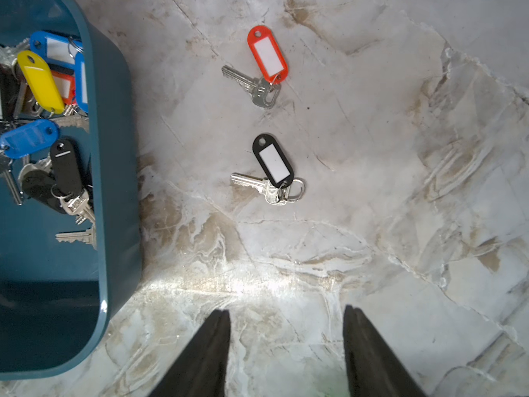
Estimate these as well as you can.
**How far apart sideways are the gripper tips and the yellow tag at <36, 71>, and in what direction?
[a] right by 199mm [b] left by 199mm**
b

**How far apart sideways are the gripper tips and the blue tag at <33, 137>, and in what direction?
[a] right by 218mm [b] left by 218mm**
b

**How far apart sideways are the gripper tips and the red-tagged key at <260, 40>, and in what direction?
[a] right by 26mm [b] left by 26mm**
b

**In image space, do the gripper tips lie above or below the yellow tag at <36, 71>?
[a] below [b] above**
a

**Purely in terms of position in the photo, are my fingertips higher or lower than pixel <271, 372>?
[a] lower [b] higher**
b

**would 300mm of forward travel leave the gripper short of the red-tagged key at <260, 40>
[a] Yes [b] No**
b

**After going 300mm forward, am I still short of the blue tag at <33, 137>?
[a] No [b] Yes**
a

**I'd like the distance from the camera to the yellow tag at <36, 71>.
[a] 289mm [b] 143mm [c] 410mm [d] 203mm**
d

